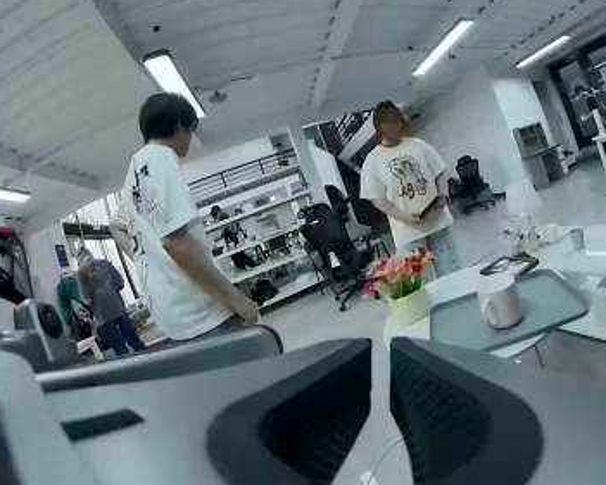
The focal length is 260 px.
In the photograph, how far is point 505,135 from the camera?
11.685 ft

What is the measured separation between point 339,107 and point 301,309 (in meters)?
3.36

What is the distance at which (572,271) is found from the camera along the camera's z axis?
70.3 cm

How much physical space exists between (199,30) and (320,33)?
1.26 m

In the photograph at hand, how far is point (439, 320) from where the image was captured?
58.6 centimetres

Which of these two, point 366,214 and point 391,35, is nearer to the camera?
point 391,35

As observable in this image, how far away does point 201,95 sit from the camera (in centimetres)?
271.5

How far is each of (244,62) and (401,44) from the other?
2113mm

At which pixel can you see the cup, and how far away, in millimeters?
[503, 297], 400 millimeters

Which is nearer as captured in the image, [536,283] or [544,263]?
[536,283]

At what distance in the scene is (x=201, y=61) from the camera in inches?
92.55

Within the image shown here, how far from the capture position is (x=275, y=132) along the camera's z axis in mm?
4096

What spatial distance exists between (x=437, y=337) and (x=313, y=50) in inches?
128.82

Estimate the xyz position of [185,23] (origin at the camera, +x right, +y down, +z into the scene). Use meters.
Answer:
(-1.111, -1.767, 1.783)

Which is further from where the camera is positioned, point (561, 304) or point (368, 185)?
point (368, 185)

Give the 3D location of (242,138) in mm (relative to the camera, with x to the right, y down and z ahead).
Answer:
(-1023, -1630, 4106)

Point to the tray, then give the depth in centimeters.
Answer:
(542, 311), 38.1 centimeters

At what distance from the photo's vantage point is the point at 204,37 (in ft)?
6.63

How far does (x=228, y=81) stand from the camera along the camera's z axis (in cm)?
267.9
